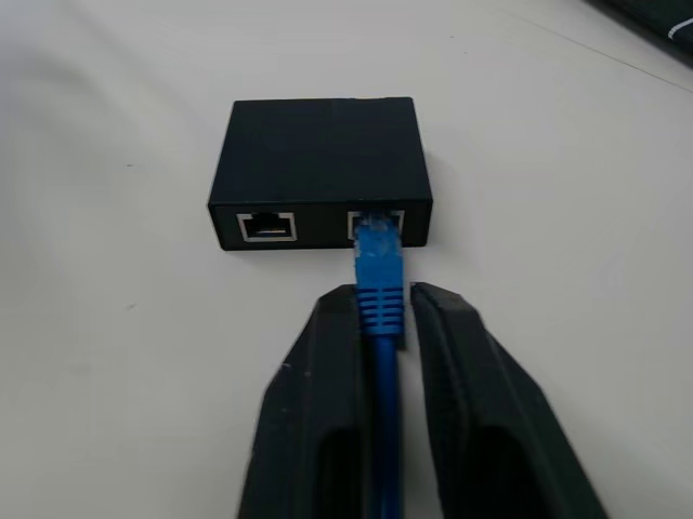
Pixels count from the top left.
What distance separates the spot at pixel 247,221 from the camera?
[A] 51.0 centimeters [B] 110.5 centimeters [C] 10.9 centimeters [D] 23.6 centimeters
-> C
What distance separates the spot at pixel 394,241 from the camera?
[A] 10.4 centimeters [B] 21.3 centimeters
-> A
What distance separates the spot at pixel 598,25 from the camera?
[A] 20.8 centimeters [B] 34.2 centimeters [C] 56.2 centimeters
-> A
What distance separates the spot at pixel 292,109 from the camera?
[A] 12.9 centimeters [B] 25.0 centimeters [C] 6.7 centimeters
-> A
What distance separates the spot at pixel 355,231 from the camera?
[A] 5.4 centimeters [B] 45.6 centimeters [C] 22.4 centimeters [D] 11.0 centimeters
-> D
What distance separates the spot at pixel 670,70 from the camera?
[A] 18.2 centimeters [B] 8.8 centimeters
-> A
